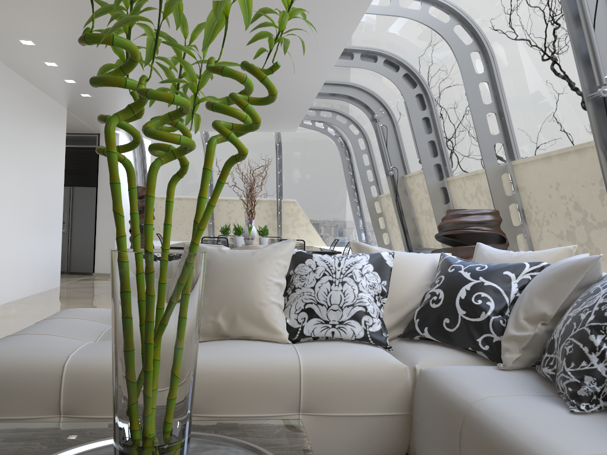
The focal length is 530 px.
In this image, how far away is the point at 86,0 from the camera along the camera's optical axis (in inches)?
175

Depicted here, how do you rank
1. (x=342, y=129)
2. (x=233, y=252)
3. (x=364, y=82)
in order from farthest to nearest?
(x=342, y=129) > (x=364, y=82) > (x=233, y=252)

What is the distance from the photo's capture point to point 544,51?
164 inches

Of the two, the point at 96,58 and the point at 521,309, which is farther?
the point at 96,58

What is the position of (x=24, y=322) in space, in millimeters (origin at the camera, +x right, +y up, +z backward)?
(-2815, -960, -5305)

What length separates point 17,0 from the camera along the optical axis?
4499mm

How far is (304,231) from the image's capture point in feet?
38.0

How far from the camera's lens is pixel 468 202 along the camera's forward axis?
6031 millimetres

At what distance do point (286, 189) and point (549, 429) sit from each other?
1017 centimetres

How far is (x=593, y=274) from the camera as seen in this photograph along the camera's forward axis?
75.2 inches

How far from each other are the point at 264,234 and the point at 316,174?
322 cm

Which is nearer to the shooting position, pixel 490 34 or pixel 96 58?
pixel 490 34

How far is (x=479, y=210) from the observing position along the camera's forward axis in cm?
408

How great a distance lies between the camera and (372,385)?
7.03ft

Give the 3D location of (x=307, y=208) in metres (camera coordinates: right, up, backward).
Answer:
(0.08, 0.42, -11.51)

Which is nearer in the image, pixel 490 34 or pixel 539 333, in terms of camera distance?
pixel 539 333

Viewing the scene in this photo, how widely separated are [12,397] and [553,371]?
1957mm

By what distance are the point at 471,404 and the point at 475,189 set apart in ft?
14.4

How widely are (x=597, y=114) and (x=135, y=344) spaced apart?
3.41 m

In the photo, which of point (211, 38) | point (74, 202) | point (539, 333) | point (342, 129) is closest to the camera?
point (211, 38)

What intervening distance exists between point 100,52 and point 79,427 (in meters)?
5.19

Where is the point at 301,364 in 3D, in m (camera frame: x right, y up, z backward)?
(-0.01, -0.56, -2.14)

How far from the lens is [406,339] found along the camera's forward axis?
2607 millimetres
